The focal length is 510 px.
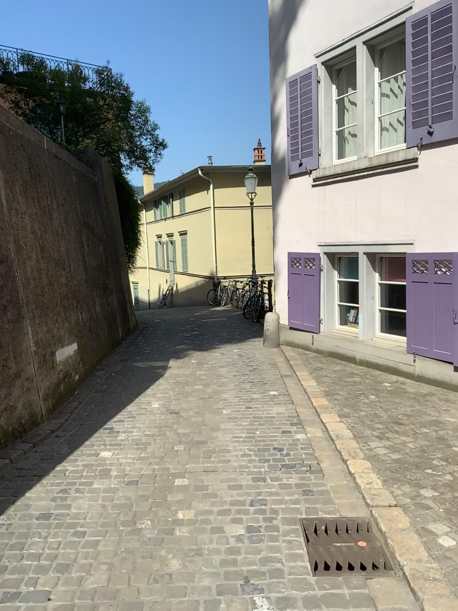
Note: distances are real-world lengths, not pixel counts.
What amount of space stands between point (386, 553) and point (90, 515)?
1.58 m

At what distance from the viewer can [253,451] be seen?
3.77 m

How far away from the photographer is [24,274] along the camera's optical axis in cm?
449

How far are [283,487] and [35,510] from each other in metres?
1.47

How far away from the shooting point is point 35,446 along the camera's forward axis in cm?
396

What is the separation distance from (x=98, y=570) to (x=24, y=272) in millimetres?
2891

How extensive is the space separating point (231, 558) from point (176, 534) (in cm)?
36

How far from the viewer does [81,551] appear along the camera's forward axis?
2.49 metres

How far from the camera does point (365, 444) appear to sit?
3715mm

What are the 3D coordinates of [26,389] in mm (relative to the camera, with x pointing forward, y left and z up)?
(4203, 1676, -702)

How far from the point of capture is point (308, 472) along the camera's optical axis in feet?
11.1

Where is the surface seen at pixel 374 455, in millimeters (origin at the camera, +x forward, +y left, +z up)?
(3500, -991, -1042)

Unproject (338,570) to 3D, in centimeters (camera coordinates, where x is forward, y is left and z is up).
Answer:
(231, -49, -120)

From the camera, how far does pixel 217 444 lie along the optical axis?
12.9 ft

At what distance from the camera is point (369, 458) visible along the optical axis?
346 centimetres

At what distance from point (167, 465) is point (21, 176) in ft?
10.00

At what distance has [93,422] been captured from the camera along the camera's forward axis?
4.57 m
